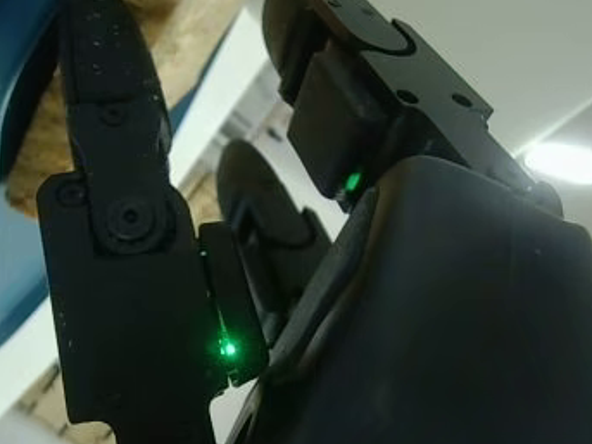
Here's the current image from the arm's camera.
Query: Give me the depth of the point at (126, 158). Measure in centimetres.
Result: Approximately 7.7 centimetres.
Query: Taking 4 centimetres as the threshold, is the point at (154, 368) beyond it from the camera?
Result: Yes.
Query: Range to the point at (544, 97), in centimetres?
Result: Approximately 25.7 centimetres.
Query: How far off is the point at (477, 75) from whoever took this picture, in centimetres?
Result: Approximately 26.0 centimetres.
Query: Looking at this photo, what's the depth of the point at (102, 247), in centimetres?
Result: Approximately 7.1 centimetres.
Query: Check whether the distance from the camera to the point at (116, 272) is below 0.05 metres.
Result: No.
